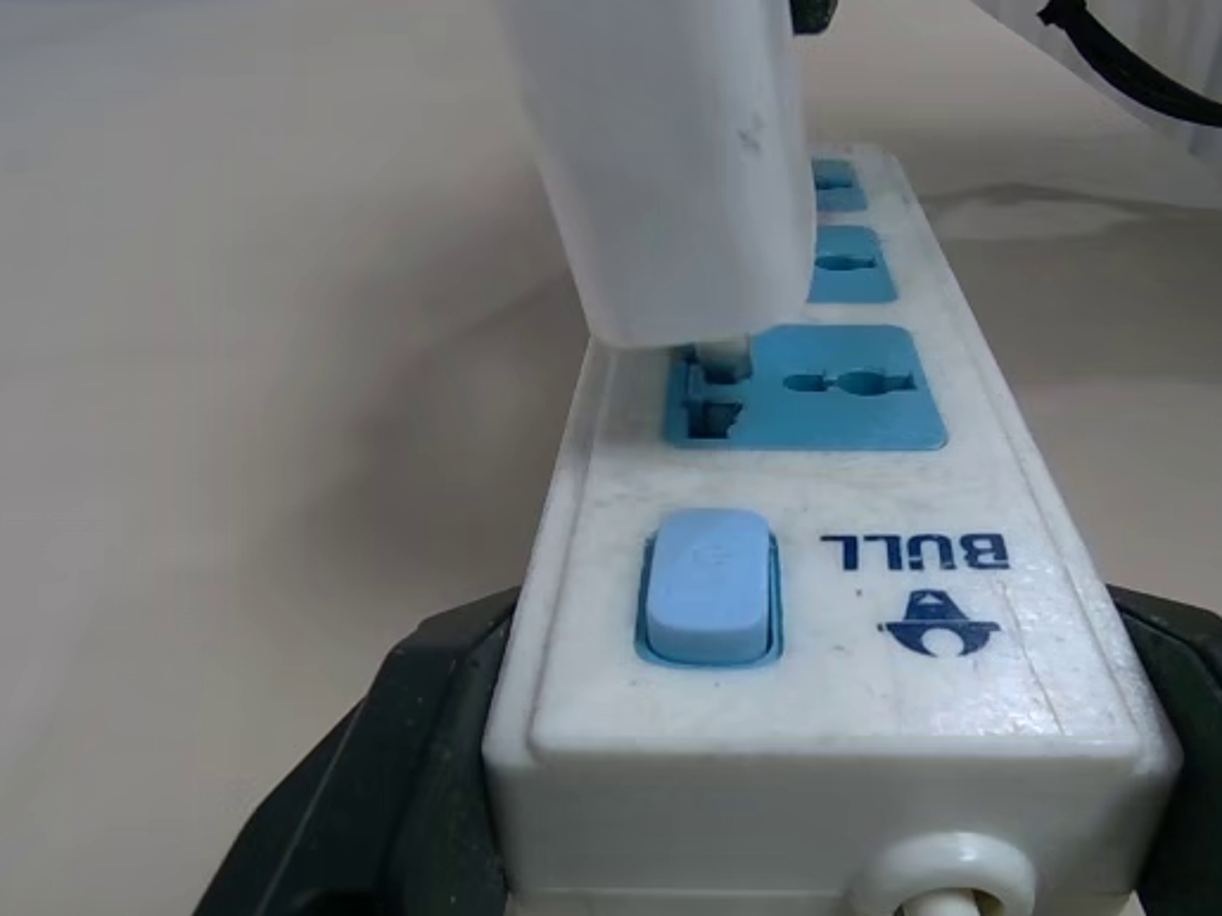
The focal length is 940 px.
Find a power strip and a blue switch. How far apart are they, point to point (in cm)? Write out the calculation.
Power strip: pixel (729, 819), depth: about 7.8 cm
Blue switch: pixel (708, 592), depth: about 8.3 cm
Offset across the image: about 1.9 cm
Depth offset = 8.3 - 7.8 = 0.5 cm
Straight-line distance = sqrt(offset across the image^2 + depth offset^2) = sqrt(1.9^2 + 0.5^2) = 2.0 cm
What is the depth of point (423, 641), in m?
0.082
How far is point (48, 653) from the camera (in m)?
0.124
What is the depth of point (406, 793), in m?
0.065
